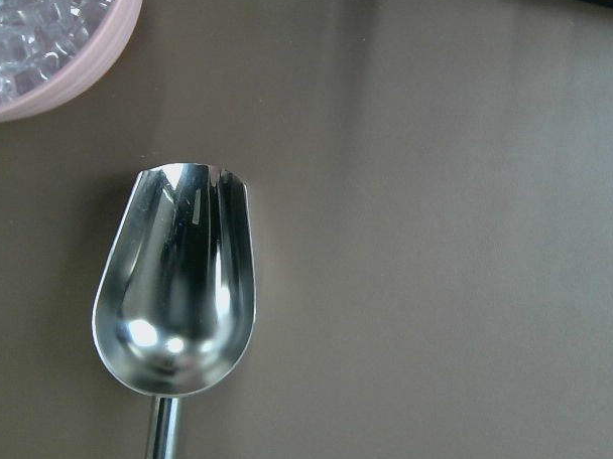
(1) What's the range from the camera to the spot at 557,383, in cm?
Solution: about 33.6 centimetres
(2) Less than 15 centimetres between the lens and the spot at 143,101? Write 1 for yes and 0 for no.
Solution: 0
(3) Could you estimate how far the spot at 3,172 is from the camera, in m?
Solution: about 0.317 metres
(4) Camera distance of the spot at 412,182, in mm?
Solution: about 327 millimetres
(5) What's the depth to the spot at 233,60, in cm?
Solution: about 32.0 centimetres
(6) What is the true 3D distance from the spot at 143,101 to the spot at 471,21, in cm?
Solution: about 23.4 centimetres
